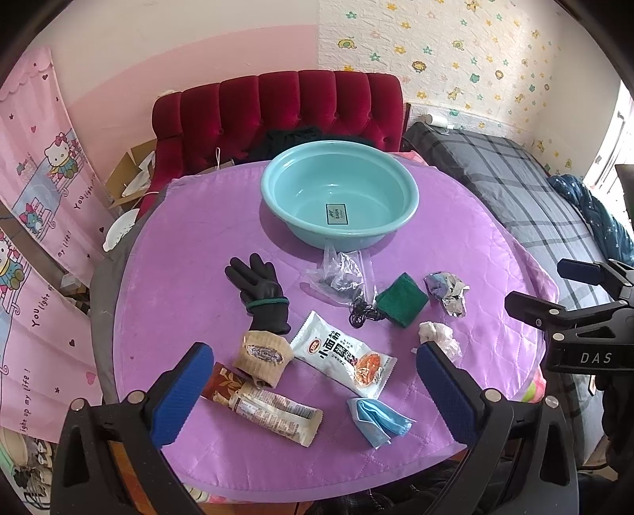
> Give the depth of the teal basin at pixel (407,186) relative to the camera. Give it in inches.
15.6 inches.
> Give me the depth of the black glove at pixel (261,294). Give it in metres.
0.337 metres.
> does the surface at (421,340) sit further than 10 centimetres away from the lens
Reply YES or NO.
YES.
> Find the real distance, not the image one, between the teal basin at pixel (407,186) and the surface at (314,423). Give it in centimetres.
40.7 centimetres.
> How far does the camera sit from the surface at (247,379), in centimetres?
30.3 centimetres.
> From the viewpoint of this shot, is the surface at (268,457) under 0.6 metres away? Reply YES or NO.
YES.
